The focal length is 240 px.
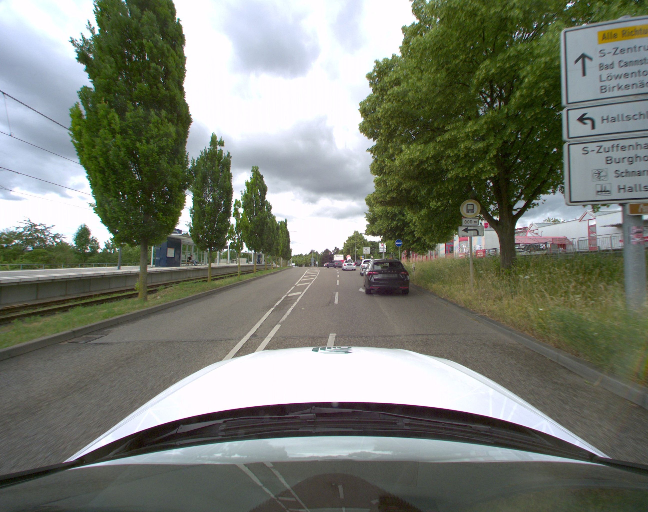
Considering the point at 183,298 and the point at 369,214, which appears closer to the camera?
the point at 183,298

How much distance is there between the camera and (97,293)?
12790 mm

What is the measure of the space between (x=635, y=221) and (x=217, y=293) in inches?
1801

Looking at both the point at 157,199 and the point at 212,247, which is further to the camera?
the point at 212,247

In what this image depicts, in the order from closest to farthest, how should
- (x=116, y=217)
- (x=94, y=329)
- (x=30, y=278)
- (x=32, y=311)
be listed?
1. (x=94, y=329)
2. (x=116, y=217)
3. (x=32, y=311)
4. (x=30, y=278)

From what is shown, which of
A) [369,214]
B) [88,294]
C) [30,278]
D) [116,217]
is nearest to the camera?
[116,217]

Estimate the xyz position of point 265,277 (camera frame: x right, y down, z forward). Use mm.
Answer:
(-5256, 1908, 20161)

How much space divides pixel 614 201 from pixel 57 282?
62.6 feet

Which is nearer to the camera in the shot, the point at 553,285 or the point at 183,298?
the point at 553,285

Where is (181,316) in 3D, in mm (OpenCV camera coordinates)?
(-3997, 1670, 6612)

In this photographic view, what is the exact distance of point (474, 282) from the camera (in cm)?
757

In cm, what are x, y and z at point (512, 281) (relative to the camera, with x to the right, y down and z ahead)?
(578, 84, 763)

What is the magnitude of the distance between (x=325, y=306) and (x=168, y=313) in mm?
4587

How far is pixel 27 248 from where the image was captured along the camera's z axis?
1667 inches

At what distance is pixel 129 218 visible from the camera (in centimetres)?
821

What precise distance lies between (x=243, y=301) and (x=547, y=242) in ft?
78.3

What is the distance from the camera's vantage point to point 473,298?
6.63 m

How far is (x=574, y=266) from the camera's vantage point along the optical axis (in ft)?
23.6

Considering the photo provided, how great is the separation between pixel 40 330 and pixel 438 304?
9.79 meters

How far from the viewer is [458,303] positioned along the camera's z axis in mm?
7033

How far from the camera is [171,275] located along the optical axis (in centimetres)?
2037

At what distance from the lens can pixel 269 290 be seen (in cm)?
1183

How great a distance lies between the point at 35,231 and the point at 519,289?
69.8 m
